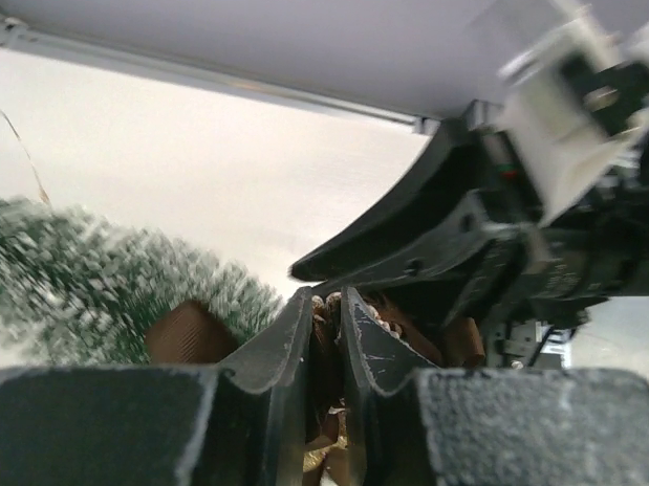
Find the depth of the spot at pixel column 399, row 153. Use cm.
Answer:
59.3 centimeters
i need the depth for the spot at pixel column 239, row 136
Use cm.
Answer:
55.8 centimeters
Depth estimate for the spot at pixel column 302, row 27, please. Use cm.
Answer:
55.4 centimeters
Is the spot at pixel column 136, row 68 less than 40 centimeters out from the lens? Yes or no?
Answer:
no
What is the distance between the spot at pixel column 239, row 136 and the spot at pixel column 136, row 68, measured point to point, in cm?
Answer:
18.6 centimeters
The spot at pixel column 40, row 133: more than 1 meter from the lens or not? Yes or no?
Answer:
no
